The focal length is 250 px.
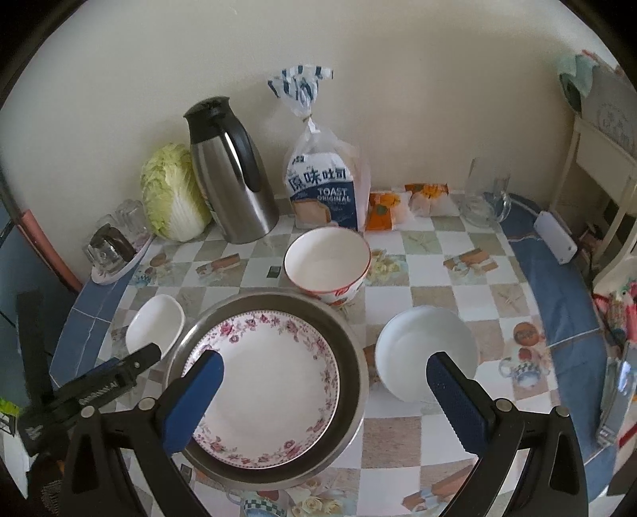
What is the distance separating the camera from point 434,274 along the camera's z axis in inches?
13.83

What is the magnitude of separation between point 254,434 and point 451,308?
0.30 metres

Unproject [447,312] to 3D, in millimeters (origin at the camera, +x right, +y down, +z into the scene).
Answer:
(142, 37, 252)

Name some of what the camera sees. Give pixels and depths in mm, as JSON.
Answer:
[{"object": "table", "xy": [398, 434], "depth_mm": 226}, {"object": "red-rimmed bowl", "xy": [329, 263], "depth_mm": 376}, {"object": "plain white round bowl", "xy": [426, 350], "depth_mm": 258}, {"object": "floral plate", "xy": [265, 382], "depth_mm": 263}, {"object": "wide steel basin", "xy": [350, 358], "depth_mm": 240}]

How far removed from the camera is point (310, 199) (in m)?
0.39

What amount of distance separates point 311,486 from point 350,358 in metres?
0.16

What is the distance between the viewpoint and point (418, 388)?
241 millimetres

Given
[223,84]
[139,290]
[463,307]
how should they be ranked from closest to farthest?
[463,307] < [223,84] < [139,290]

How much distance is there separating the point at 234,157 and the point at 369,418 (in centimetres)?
42.1

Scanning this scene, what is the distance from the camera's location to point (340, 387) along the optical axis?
8.72 inches

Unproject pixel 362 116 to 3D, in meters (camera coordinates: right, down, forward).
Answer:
(0.076, -0.315, 0.390)

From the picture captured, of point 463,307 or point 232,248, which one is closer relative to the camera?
point 463,307

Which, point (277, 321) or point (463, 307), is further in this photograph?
point (463, 307)

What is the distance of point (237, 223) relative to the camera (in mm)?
424

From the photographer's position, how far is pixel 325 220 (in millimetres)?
420

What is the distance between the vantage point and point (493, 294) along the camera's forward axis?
1.018 feet

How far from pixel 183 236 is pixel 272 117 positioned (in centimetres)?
30.8

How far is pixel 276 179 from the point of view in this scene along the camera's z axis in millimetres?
519
